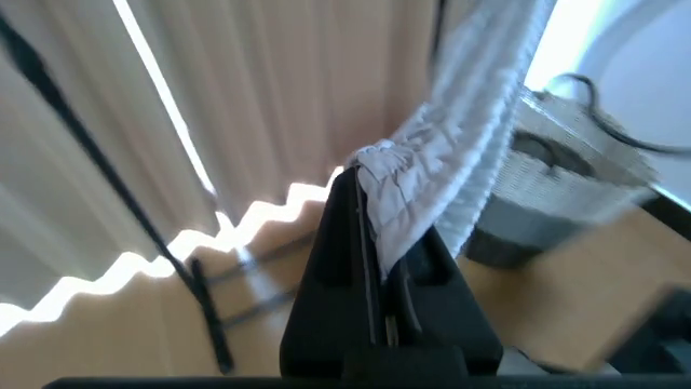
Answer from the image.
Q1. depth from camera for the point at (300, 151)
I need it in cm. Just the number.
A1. 113.5

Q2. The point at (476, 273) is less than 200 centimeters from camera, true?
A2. Yes.

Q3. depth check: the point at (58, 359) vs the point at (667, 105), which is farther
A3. point at (667, 105)

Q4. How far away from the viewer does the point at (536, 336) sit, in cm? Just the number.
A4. 96.3

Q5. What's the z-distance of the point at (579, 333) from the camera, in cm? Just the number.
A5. 96.5

